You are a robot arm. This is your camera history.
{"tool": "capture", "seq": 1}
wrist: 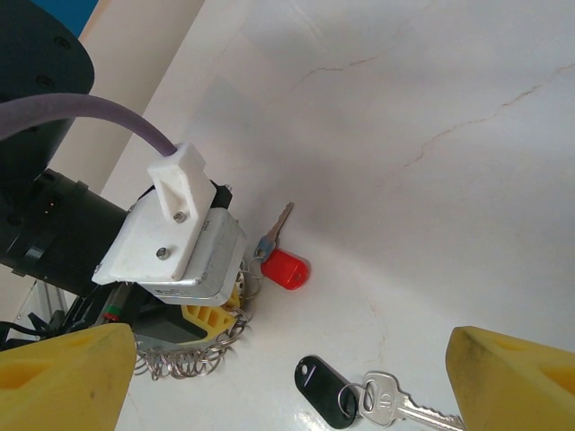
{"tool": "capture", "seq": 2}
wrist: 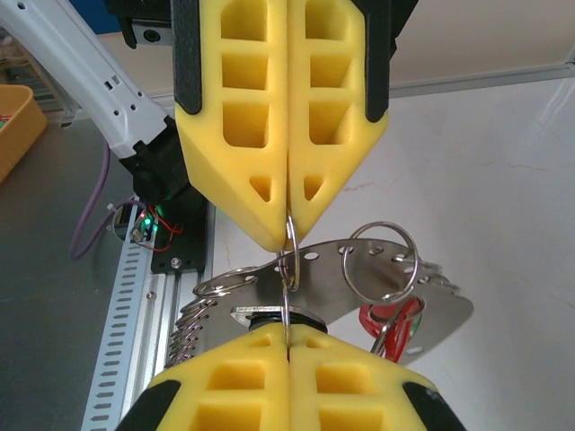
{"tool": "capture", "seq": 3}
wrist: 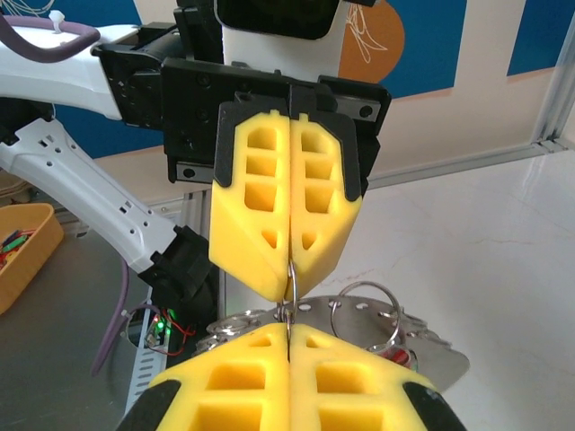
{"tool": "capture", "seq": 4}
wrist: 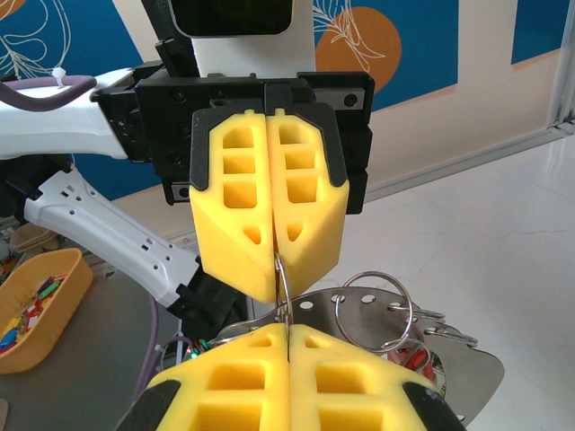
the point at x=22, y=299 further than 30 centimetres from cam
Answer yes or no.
Yes.
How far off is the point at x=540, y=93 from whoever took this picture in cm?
73.3
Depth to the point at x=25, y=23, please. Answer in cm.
51.8
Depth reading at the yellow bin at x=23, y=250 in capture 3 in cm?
60.0
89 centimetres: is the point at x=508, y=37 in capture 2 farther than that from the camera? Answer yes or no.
No.
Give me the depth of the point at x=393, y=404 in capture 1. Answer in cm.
17.6
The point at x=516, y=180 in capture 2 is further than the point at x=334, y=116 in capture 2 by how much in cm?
41.3
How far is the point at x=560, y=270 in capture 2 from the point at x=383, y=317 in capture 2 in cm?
42.1
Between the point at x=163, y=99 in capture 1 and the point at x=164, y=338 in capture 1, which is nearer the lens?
point at x=164, y=338 in capture 1
